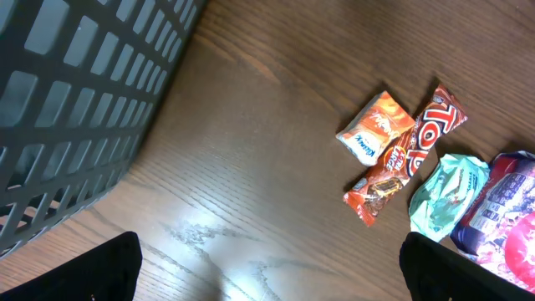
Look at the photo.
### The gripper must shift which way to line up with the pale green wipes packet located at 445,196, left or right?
right

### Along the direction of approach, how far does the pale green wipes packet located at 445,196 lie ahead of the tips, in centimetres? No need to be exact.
~18 centimetres

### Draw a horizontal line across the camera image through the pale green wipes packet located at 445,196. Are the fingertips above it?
no

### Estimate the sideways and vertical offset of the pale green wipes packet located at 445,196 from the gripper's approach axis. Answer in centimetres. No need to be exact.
20 centimetres right and 11 centimetres down

